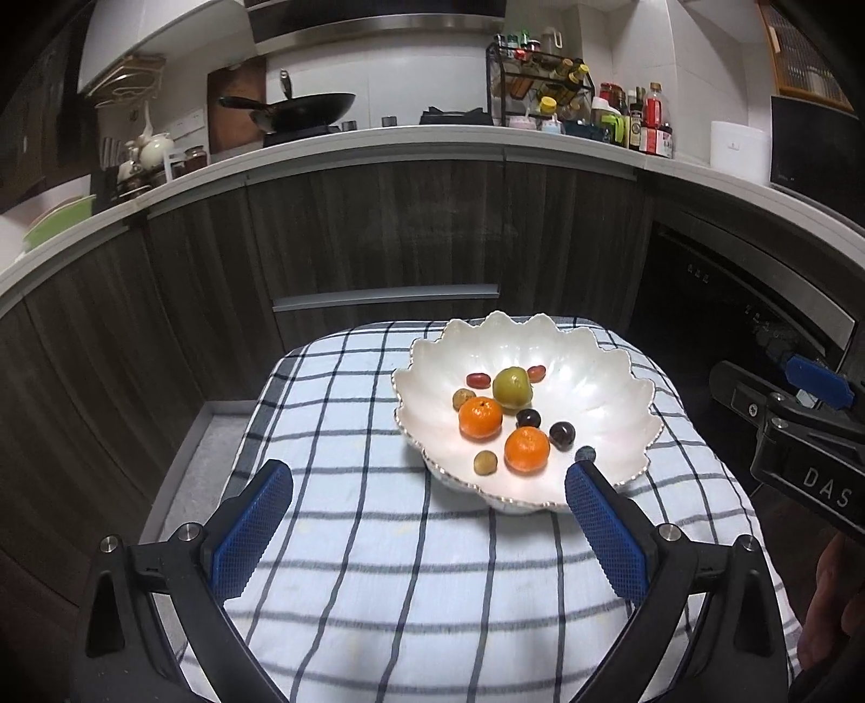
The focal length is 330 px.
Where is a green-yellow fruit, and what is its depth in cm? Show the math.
Location: (512, 389)
Endpoints: (505, 369), (518, 408)
Size in the image = √((518 − 505)² + (408 − 369)²) = 41 px
Real size ≈ 4.6 cm
Distance from the camera = focal length × real size / size in the image = 330 × 4.6 / 41 = 37.0 cm
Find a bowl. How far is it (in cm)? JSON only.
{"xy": [590, 386], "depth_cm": 38.0}
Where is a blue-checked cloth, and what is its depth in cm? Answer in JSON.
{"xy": [388, 587], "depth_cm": 22.3}
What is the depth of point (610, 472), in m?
0.27
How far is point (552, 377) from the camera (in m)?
0.41
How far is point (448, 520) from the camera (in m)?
0.28
